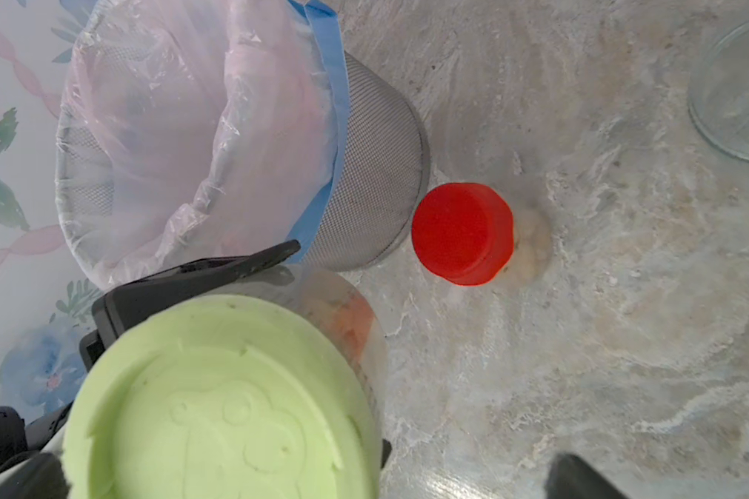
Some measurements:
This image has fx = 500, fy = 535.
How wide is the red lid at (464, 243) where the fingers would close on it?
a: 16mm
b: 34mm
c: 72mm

c

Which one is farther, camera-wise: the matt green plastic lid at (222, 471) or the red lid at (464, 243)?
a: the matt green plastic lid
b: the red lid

b

